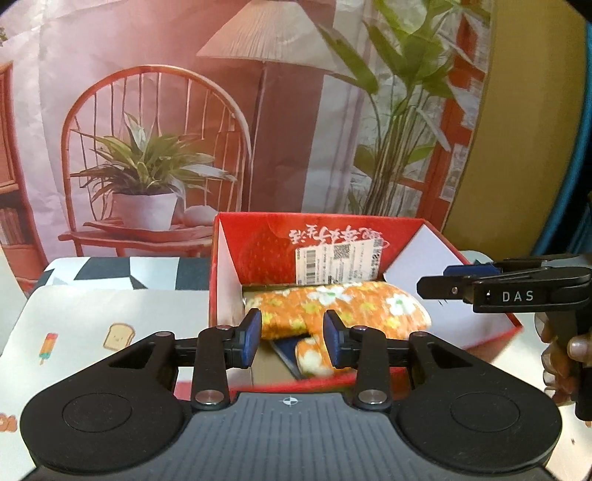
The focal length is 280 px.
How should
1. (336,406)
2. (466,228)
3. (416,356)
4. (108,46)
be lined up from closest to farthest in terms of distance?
(336,406) < (416,356) < (108,46) < (466,228)

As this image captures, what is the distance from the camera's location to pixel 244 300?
1.150ft

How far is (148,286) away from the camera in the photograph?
37.2 cm

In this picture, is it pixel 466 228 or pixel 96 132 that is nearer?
pixel 96 132

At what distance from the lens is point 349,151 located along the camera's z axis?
0.504 m

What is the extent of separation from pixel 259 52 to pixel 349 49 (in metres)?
0.156

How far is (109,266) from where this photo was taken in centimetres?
39.5

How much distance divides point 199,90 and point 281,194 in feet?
0.835

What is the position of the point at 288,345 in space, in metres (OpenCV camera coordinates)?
(-0.004, 0.109, 0.297)

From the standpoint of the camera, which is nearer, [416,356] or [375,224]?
[416,356]

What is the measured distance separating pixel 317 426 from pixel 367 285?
11.97 inches

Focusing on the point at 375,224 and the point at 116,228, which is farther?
the point at 116,228

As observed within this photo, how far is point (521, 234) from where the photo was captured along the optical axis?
2.104ft

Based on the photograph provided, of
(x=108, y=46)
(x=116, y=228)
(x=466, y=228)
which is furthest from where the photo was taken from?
(x=466, y=228)

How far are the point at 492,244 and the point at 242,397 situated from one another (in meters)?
0.904

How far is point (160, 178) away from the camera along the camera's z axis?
46.9 cm

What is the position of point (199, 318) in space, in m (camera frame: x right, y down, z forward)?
(-0.120, 0.091, 0.339)

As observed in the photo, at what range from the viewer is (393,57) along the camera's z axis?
0.397 meters

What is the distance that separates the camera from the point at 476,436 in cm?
3.7

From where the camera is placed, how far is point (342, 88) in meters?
0.428

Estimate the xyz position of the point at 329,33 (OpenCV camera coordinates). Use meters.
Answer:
(0.065, -0.367, 0.364)

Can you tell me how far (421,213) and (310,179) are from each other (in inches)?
11.60

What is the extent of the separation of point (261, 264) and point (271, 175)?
0.717ft
